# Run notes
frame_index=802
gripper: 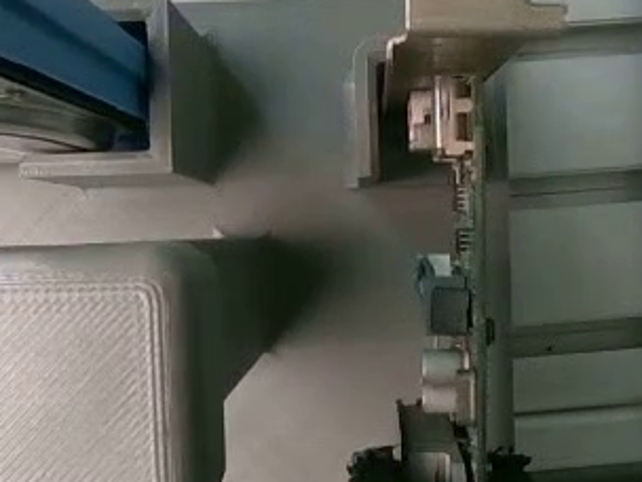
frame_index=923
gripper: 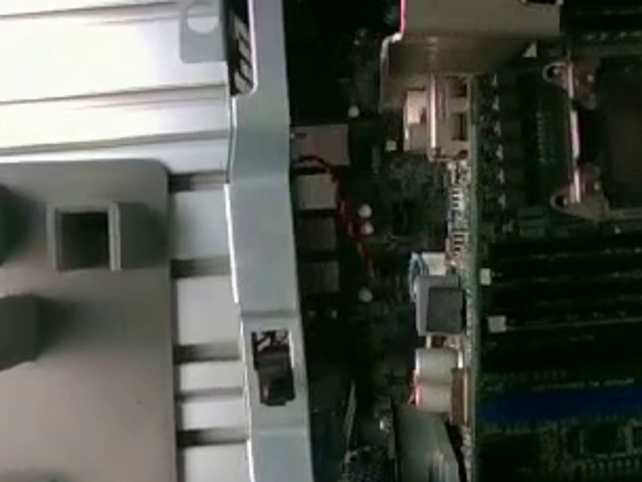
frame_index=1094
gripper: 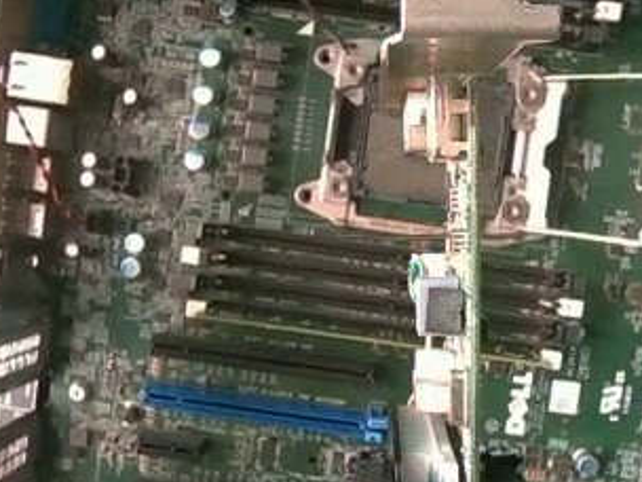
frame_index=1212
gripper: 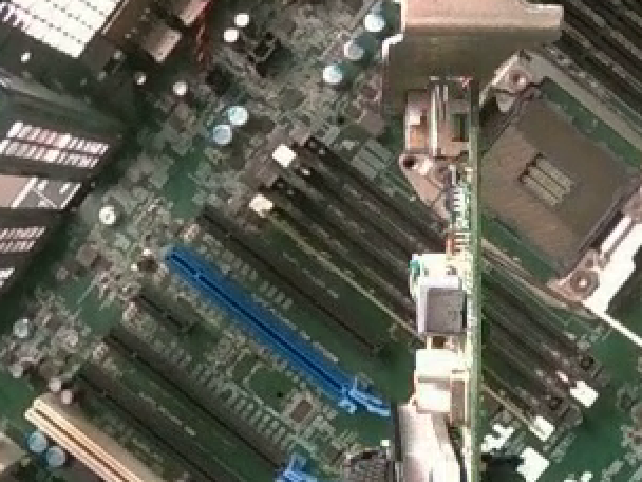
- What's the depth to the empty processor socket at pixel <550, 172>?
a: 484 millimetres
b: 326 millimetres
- b
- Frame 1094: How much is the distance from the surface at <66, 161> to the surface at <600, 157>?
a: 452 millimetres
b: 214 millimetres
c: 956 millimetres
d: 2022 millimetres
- b
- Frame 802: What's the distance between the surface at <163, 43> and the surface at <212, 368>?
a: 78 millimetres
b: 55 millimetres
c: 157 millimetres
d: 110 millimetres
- d
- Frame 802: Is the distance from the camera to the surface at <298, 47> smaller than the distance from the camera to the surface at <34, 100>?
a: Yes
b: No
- b
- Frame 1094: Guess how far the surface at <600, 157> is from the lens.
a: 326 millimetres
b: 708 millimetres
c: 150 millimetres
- a
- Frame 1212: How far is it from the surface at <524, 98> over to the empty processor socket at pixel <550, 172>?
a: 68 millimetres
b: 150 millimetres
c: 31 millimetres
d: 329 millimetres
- c
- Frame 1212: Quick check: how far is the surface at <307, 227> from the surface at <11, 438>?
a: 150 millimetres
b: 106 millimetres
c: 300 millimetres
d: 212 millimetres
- a
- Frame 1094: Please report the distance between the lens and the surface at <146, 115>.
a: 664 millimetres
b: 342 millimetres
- b
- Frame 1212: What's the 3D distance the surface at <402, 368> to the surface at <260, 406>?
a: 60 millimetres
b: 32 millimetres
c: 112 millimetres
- a
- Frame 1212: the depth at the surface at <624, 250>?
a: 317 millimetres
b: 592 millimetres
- a
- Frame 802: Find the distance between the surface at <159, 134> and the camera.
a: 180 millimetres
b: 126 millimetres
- a
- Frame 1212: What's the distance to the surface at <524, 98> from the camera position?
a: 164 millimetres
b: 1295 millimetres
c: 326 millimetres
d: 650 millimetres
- c
